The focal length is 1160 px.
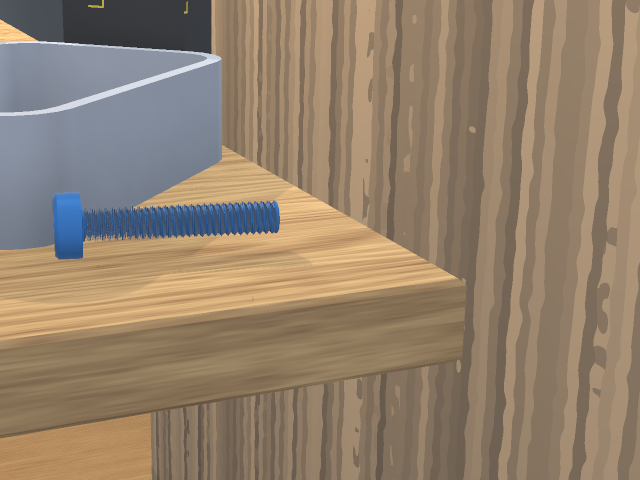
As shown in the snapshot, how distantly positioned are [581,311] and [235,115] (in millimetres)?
517

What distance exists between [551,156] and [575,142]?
0.023m

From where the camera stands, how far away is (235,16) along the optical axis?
1043 mm

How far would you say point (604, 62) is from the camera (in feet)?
1.927

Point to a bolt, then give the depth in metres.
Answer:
(154, 222), 0.398 metres

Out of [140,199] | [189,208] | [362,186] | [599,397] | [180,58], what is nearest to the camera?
[189,208]

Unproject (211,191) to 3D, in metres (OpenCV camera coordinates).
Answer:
(-0.046, -0.021, 0.492)

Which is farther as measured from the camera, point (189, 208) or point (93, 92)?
point (93, 92)

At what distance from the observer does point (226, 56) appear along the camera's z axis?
1.073m

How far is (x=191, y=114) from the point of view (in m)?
0.508

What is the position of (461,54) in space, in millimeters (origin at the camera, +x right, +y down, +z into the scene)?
(86, -113, 708)

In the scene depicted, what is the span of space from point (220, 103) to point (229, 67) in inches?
21.20

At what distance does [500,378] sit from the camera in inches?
27.77

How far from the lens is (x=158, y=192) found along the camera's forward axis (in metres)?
0.485

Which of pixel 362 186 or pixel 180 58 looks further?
pixel 362 186

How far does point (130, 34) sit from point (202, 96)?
7.7 centimetres

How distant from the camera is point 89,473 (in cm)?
149.3

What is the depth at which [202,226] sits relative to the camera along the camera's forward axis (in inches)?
15.81
